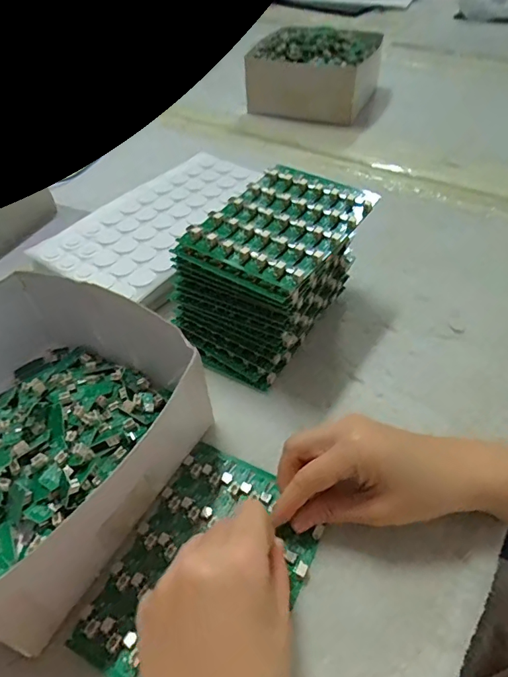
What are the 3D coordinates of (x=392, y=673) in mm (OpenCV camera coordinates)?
(82, 197, 272)

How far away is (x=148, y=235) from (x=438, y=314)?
33.2 cm

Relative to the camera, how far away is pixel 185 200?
22.99 inches

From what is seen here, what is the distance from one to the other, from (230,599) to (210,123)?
2.601 feet

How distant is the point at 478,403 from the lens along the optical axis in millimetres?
406

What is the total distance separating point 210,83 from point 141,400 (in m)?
0.814

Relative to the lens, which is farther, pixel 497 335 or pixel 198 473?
pixel 497 335

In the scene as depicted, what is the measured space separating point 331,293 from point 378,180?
0.271 meters

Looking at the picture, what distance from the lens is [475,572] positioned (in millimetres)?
313

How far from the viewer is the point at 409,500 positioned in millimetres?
292

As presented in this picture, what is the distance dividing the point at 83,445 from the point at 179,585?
0.496ft

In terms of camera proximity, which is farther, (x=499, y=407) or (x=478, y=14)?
(x=478, y=14)

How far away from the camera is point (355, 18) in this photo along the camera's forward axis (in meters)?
1.189

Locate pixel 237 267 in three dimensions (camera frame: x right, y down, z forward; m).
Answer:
(-0.013, -0.056, 0.366)

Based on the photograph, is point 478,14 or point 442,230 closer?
point 442,230

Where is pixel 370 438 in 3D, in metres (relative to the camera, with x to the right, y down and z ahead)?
(0.075, 0.064, 0.297)

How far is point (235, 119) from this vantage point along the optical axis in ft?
2.707

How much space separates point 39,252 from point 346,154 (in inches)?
17.98

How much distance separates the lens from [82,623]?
29.0 cm

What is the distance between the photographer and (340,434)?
30.3cm

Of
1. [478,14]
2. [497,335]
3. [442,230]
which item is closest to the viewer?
[497,335]

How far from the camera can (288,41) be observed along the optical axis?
0.791 meters

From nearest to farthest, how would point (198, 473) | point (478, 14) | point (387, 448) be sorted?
point (387, 448)
point (198, 473)
point (478, 14)
